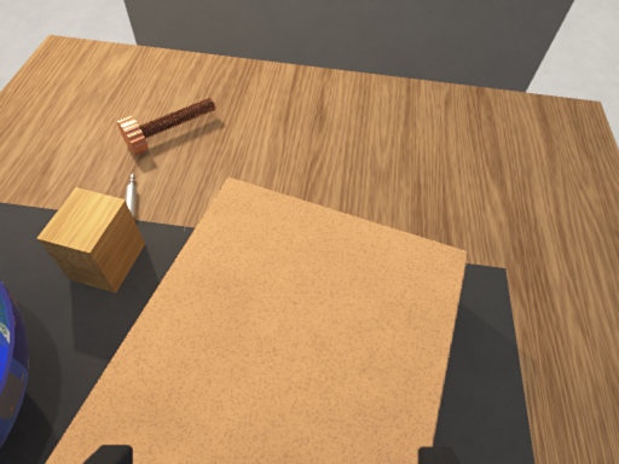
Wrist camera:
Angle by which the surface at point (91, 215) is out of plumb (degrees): 90 degrees
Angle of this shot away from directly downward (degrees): 35 degrees
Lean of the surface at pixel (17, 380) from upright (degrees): 10 degrees
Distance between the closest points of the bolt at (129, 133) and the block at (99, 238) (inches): 2.8 in
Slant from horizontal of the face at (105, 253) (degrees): 90 degrees
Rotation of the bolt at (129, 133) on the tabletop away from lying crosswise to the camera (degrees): 37 degrees
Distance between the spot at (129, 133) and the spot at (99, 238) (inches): 4.6 in
